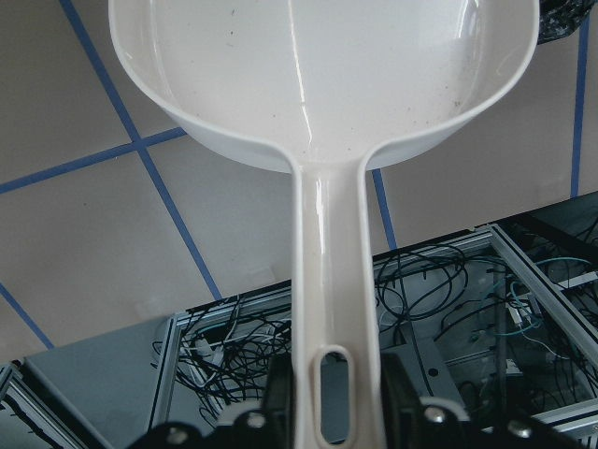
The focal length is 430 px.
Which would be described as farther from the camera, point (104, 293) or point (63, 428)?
point (63, 428)

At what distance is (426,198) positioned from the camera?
1.750 feet

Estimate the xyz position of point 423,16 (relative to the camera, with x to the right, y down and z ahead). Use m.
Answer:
(0.065, -0.111, 0.231)

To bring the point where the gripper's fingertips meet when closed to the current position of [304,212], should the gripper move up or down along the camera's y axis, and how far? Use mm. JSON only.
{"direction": "up", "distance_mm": 62}

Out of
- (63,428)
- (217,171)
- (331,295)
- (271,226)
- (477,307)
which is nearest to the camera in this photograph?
(331,295)

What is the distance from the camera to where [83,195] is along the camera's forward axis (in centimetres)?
48.5

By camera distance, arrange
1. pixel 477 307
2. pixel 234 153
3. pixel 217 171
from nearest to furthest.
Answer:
pixel 234 153
pixel 217 171
pixel 477 307

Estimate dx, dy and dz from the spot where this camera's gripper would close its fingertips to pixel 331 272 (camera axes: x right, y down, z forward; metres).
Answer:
(-0.001, -0.040, 0.001)

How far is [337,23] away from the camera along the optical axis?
0.775 feet

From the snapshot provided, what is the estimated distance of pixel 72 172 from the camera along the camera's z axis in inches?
18.49

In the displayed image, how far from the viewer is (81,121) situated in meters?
0.443

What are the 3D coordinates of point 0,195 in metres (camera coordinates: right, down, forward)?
(-0.329, -0.032, 0.474)

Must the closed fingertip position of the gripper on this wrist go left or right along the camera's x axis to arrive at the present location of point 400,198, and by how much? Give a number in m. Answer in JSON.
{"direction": "right", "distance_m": 0.109}

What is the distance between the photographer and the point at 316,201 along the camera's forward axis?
0.169m

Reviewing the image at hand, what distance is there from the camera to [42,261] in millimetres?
524

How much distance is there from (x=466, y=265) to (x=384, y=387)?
1.488 metres

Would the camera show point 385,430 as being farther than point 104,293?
No

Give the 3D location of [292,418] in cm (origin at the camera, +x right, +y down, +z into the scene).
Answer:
(-0.2, 5.2, 11.7)

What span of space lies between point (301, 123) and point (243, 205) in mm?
284

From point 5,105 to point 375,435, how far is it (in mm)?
477

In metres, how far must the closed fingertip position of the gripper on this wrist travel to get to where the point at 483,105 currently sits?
0.127

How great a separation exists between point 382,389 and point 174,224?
0.430 meters

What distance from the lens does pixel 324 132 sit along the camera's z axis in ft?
0.781

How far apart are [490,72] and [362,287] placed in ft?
0.451

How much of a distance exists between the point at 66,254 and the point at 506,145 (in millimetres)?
538

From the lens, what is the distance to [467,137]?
49.6 centimetres

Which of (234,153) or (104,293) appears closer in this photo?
(234,153)
